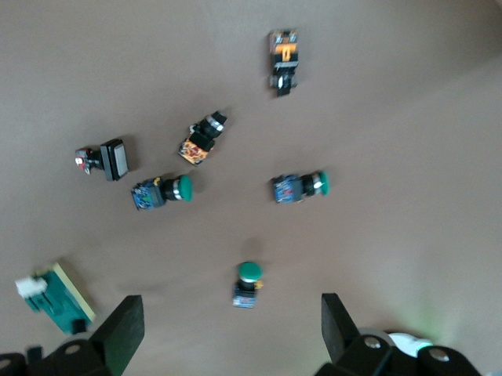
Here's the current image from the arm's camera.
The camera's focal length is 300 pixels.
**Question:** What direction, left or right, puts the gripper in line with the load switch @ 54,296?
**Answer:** left

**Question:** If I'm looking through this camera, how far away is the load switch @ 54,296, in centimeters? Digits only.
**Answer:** 46

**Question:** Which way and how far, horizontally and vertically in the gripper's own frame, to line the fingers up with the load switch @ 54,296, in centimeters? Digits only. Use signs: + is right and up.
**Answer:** [-29, -14]

